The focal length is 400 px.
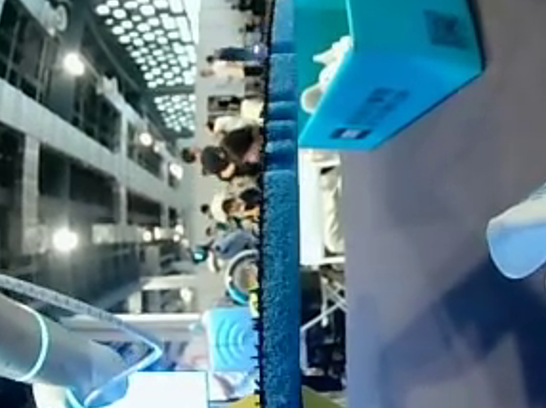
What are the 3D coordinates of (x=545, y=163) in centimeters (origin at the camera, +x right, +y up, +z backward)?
(22.1, 3.9, -27.4)

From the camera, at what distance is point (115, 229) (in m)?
7.658

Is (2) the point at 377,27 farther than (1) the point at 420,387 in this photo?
No

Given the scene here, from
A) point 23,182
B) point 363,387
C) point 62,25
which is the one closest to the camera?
point 363,387

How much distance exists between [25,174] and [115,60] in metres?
3.086

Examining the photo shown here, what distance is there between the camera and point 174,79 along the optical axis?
781.2cm

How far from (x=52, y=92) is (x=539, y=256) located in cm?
830.1

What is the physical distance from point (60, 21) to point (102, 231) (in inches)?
173.47

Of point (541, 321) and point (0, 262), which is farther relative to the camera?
point (0, 262)

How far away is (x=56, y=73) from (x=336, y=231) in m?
7.362

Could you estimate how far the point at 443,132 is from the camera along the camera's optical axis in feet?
1.457

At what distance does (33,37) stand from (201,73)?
3.322 meters

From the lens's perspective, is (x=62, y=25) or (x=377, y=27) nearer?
(x=377, y=27)

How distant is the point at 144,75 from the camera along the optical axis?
7796 millimetres

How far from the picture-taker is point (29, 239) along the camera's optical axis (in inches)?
249.84

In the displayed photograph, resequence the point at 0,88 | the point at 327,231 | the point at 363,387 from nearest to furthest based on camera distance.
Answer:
the point at 363,387
the point at 327,231
the point at 0,88

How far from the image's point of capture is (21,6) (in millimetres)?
5392

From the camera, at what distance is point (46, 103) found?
6.659 m

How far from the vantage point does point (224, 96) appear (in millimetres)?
6913

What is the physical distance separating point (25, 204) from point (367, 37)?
7.424 m

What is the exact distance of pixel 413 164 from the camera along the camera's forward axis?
0.533 meters

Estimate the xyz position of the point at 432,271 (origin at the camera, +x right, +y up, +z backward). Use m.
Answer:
(0.205, -0.085, -0.482)

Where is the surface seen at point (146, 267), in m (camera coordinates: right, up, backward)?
(-2.541, -1.242, -7.667)
